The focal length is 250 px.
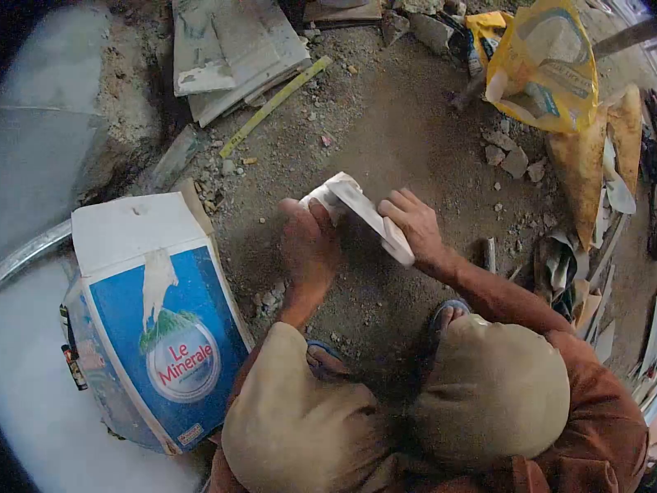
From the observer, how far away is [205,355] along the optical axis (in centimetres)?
36.0

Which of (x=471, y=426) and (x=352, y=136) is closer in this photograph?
(x=471, y=426)

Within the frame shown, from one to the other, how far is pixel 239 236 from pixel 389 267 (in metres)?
0.309

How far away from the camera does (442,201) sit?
43.9 cm

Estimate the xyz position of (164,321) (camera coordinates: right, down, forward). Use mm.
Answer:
(-257, 112, 320)

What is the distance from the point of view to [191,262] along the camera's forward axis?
15.92 inches

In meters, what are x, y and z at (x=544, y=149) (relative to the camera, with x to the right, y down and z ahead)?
(0.459, -0.218, 0.365)

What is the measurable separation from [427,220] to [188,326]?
0.409 m

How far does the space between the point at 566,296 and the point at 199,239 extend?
78.3 cm

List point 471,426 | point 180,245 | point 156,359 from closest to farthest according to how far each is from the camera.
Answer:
1. point 471,426
2. point 156,359
3. point 180,245

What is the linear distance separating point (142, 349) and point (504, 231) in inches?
26.57

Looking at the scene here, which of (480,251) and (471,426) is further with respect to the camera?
(480,251)

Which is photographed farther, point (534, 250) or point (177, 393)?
point (534, 250)

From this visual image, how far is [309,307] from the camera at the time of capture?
33.2cm

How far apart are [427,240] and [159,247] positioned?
0.424m

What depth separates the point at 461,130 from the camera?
40.3 centimetres

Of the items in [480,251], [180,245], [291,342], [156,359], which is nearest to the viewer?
[291,342]

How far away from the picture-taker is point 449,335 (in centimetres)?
20.9

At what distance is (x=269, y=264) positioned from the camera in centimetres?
50.3

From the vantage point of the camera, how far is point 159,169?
1.484 feet

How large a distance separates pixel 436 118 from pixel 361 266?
1.071ft

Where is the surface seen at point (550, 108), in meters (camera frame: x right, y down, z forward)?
(0.378, -0.249, 0.261)

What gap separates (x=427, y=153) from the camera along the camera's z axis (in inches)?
16.79
